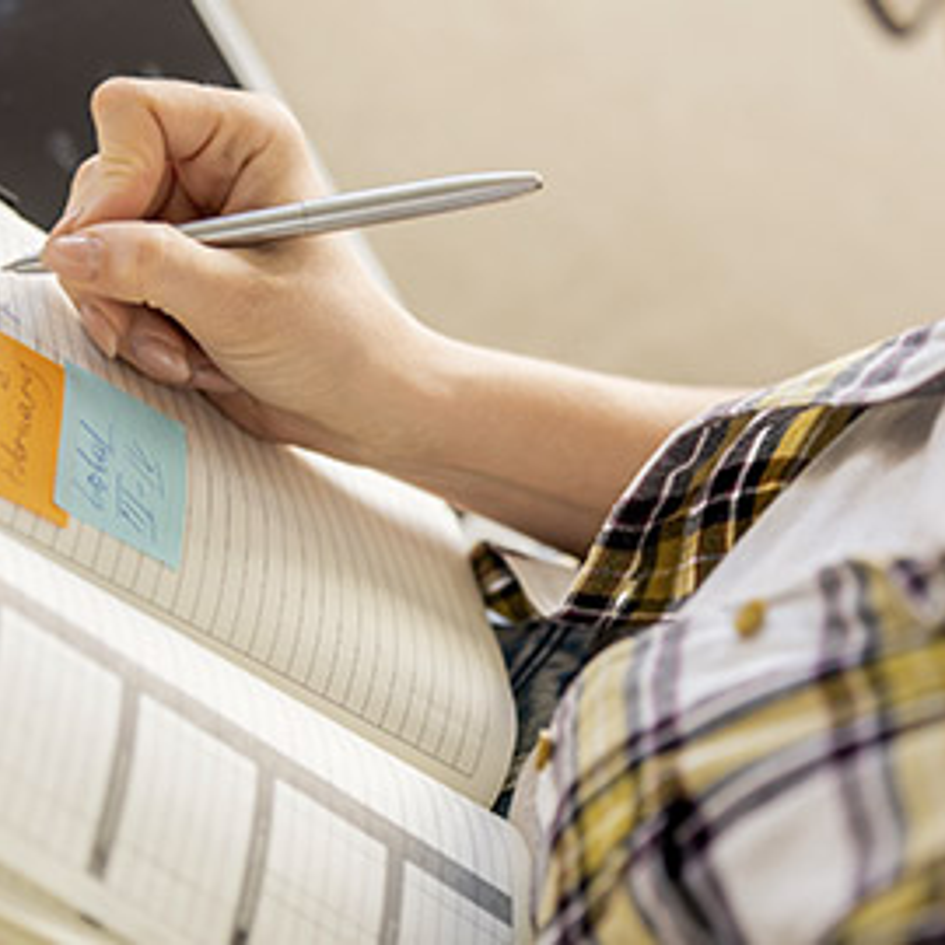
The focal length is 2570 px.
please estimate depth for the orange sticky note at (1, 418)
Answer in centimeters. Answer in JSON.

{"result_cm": 61.6}

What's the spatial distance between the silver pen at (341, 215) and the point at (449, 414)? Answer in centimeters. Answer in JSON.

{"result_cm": 7.9}

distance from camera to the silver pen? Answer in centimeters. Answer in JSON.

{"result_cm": 67.0}

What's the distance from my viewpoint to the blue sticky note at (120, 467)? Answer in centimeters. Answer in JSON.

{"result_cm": 63.9}

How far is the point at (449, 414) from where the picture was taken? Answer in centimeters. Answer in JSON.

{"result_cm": 72.4}

